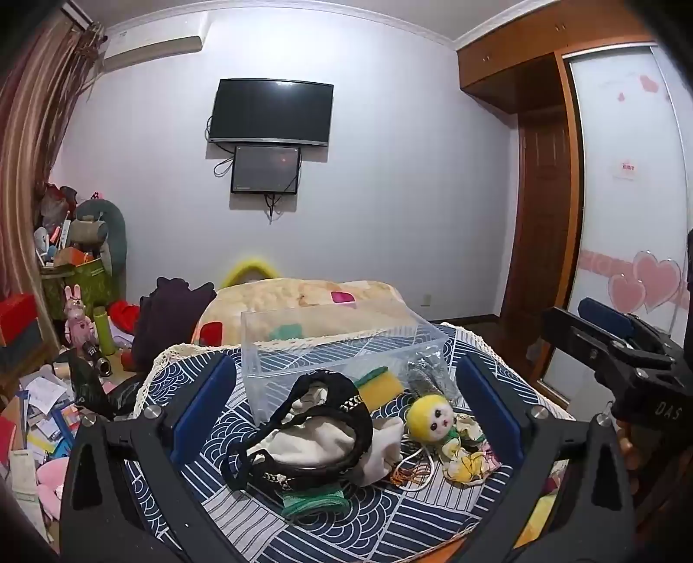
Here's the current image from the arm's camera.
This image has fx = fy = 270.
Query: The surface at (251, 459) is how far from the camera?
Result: About 17.8 cm.
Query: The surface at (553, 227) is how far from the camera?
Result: About 162.7 cm.
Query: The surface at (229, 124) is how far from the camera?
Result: About 125.9 cm.
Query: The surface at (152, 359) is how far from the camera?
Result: About 56.7 cm.
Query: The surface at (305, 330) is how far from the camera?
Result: About 42.1 cm.
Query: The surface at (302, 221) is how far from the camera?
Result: About 161.3 cm.
